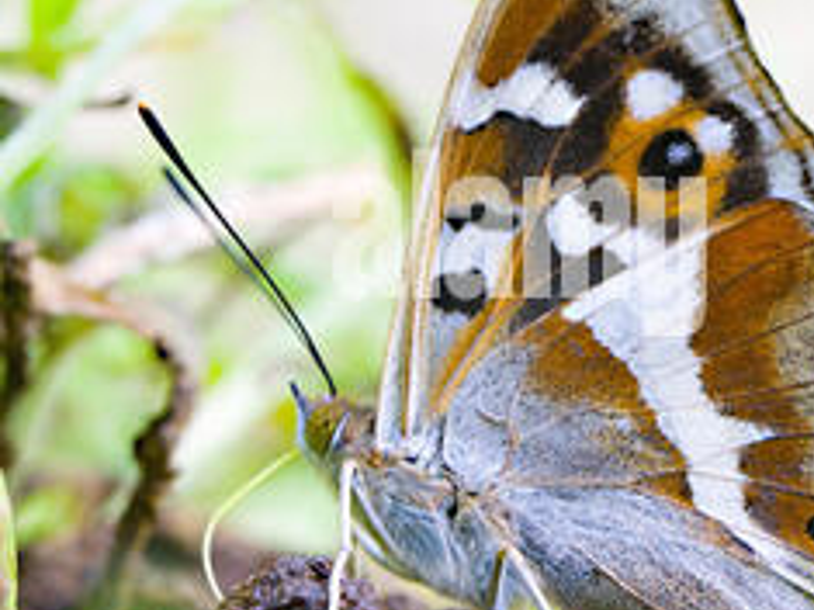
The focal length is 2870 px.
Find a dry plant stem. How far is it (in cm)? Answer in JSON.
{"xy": [157, 428], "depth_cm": 18.6}
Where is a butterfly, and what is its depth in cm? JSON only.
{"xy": [652, 327], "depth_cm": 18.7}
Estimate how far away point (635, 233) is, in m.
0.186
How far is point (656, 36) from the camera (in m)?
0.185
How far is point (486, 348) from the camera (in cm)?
18.5
